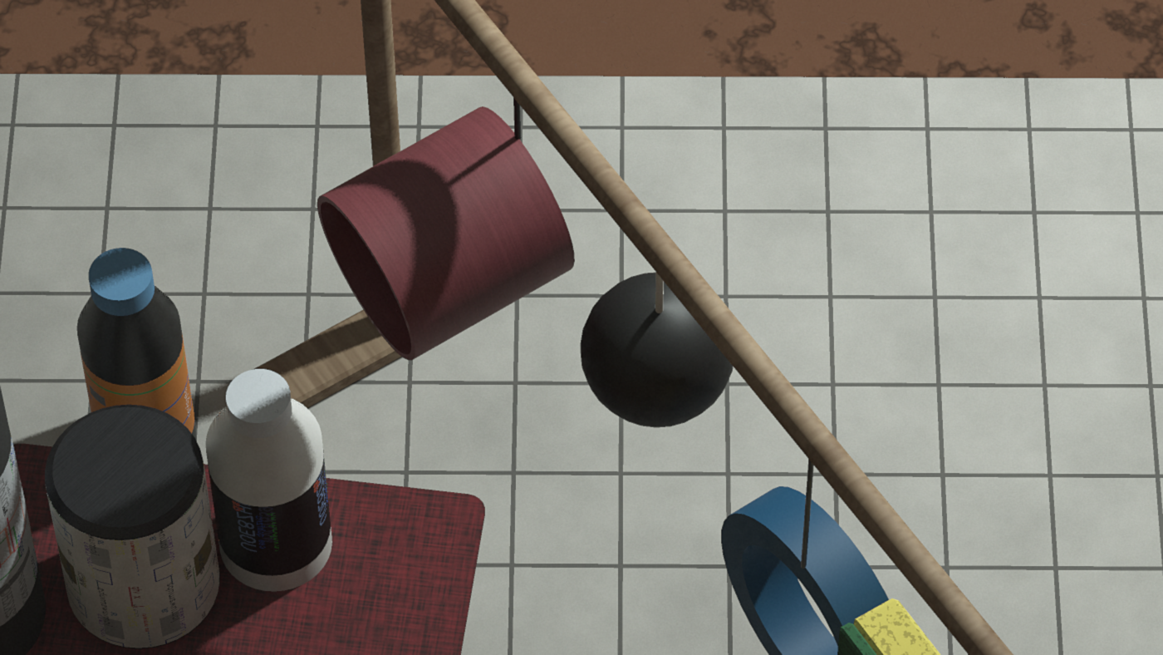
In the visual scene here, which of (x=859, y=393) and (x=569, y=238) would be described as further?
(x=859, y=393)

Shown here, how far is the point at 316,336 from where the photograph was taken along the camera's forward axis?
2.198 metres

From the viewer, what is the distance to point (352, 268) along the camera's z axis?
1962mm

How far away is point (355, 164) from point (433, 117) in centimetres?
5.0

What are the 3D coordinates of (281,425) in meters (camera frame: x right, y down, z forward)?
(-0.140, 0.046, 2.035)

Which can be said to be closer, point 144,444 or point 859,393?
point 144,444

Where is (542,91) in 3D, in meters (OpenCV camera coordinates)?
(-0.016, -0.100, 1.859)

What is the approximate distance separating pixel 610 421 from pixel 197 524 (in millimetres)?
240

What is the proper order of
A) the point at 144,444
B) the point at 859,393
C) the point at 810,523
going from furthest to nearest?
the point at 859,393 → the point at 144,444 → the point at 810,523

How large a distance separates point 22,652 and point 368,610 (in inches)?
6.58

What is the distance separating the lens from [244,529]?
2.083 metres

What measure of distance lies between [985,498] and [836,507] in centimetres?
7.4

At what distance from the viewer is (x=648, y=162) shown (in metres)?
2.272

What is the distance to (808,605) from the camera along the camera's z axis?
1.942m

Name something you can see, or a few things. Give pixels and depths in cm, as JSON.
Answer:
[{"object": "can", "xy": [133, 525], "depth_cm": 202.1}, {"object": "ball", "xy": [650, 357], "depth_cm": 185.2}]

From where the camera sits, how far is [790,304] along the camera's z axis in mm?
2222

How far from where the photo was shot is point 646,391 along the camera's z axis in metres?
1.857

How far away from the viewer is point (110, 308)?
2.056 metres
